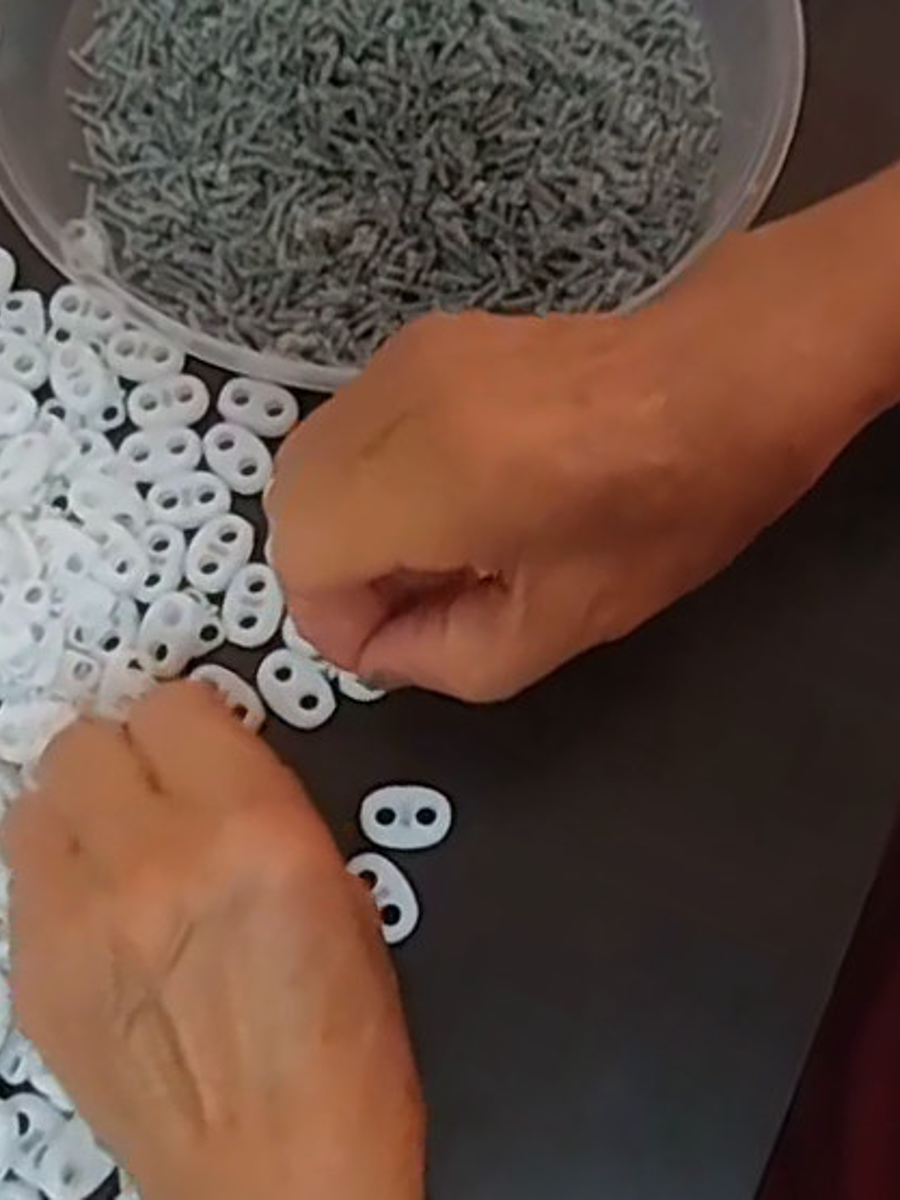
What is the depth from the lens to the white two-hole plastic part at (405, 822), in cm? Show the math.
Edge pixels: (359, 817), (453, 817)
True span across the line of sight ≈ 2.4 cm
Span in pixels = 453 - 359 = 94 px
Focal length ≈ 1230 px
Distance from the camera = focal length × true span / span in pixels = 1230 × 2.4 / 94 = 31.4 cm
